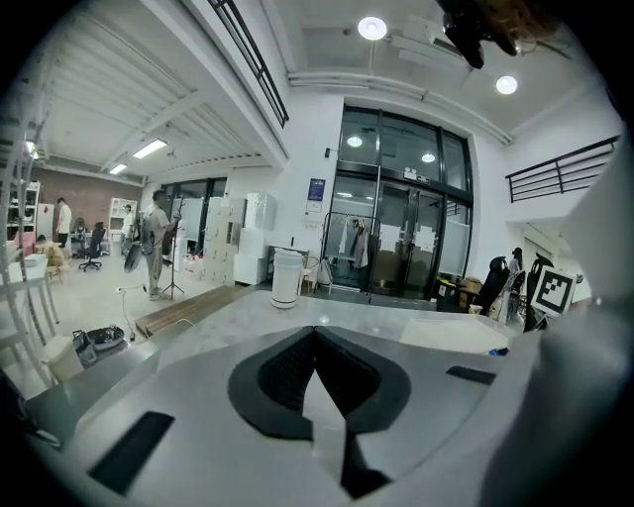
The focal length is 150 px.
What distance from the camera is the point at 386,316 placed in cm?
48.4

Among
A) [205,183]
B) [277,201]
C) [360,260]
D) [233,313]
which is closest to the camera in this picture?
[233,313]

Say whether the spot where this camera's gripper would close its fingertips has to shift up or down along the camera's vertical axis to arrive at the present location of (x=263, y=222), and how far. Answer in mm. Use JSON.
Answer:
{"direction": "up", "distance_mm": 614}

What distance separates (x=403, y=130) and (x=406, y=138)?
232mm

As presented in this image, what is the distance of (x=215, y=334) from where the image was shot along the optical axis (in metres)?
0.269

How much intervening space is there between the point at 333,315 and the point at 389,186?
3.166m

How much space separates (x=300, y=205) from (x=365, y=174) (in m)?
1.478

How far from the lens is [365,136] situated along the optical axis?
8.883 ft

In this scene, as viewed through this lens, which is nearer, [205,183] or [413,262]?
[413,262]

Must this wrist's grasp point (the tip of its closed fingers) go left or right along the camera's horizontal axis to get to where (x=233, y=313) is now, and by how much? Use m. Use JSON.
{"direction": "left", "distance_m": 0.221}

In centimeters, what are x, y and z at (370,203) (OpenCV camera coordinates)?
(121.6, -104.3, 282.1)

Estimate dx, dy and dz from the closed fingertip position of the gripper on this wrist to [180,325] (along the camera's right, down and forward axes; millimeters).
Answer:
(-1369, 686, 1083)

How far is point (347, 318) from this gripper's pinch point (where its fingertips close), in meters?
0.384

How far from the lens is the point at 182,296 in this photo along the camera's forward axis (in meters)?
1.880

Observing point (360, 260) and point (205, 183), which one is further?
point (205, 183)

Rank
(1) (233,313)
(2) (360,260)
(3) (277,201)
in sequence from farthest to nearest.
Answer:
(3) (277,201) → (2) (360,260) → (1) (233,313)

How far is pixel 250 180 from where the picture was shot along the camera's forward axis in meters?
2.825

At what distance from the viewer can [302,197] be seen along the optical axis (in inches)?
107.02

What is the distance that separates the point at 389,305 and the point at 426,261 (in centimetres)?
133.7

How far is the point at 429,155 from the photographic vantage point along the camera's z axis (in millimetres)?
2555

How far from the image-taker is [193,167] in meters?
2.999

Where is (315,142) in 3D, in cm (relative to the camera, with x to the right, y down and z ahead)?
(9.7, -226.8, 259.0)

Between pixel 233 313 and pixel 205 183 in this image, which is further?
pixel 205 183

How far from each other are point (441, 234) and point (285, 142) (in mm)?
3625

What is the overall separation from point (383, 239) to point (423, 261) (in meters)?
1.038

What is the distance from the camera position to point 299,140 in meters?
2.620

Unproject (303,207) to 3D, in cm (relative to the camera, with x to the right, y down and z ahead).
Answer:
(-13.3, -89.2, 273.1)
